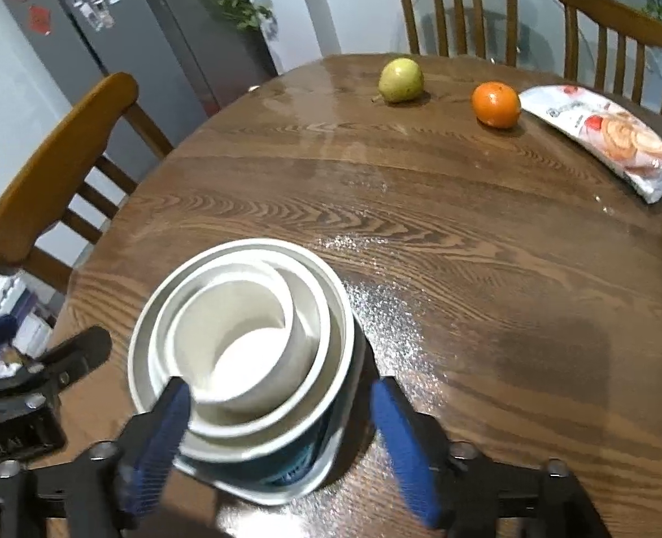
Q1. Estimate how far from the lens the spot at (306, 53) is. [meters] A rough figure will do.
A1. ~1.20 meters

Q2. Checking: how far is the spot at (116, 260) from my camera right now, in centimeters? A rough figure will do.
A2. ~35 centimeters

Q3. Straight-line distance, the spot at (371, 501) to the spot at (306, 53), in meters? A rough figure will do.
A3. ~1.44 meters

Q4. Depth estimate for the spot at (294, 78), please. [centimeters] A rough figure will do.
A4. ~53 centimeters

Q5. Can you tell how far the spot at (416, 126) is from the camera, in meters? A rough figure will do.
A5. ~0.38 meters

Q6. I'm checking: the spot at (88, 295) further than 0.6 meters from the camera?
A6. nope

